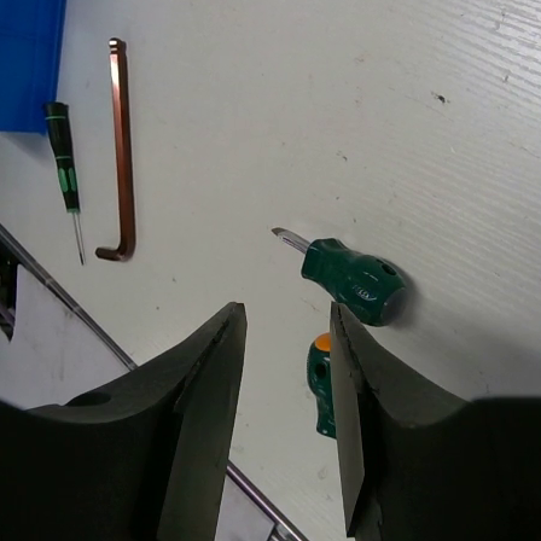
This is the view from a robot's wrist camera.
Q: Would a 34cm advance of the TCP along its approach vector fall short of the hex key at column 121, row 144? Return a boolean.
A: false
Q: Is the hex key at column 121, row 144 rightward of where the gripper currently is? Return a boolean.
A: false
